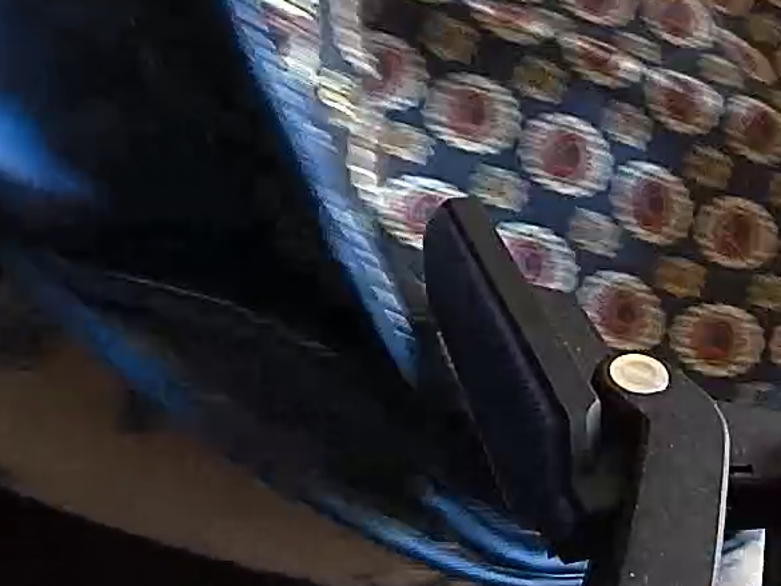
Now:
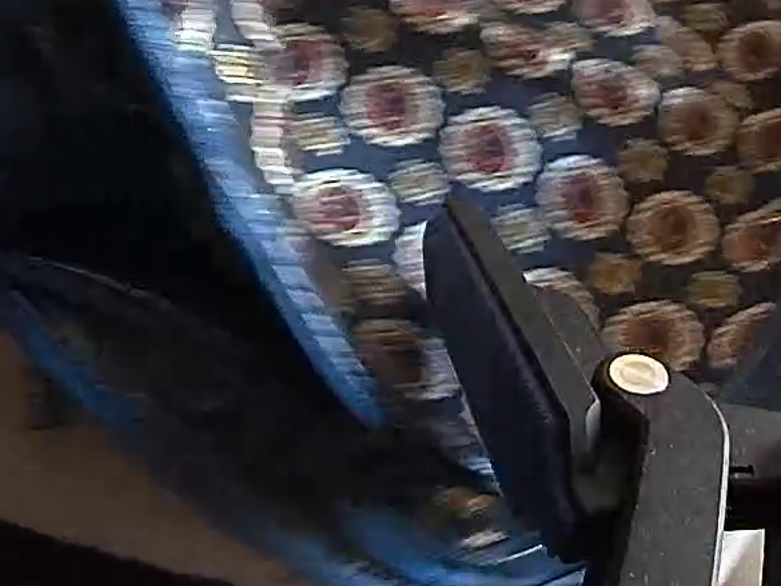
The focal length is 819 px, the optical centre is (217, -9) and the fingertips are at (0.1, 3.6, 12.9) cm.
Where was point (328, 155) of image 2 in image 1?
[412, 161]
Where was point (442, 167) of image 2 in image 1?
[521, 174]
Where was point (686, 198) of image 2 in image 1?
[748, 205]
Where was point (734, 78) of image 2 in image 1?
out of view
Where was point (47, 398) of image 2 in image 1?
[131, 405]
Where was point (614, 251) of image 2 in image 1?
[683, 256]
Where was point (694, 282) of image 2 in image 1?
[755, 285]
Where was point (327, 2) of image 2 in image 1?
[408, 11]
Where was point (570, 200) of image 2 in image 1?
[640, 207]
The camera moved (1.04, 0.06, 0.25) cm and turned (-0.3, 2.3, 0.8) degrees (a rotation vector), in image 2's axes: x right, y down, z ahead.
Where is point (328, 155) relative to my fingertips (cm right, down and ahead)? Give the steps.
In image 1: (412, 161)
Lens distortion: too large to triangulate
Depth: about 14.1 cm
Right of the camera = (x - centre x) * depth / focal length = (328 - 217) * 14.1 / 819 = 1.9 cm
Down from the camera = (y - centre y) * depth / focal length = (155 - (-9)) * 14.1 / 819 = 2.8 cm
From the fingertips = (right, down, depth) - fingertips = (1.9, 2.8, 14.1) - (0.1, 3.6, 12.9) = (1.8, -0.8, 1.2) cm
Is that point where the fingertips would close? maybe
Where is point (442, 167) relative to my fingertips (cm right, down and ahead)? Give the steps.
In image 1: (521, 174)
Lens distortion: too large to triangulate
Depth: about 14.1 cm
Right of the camera: about 4.1 cm
Down from the camera: about 3.2 cm
From the fingertips = (right, down, depth) - fingertips = (4.1, 3.2, 14.1) - (0.1, 3.6, 12.9) = (4.0, -0.4, 1.2) cm
Is that point where the fingertips would close? maybe
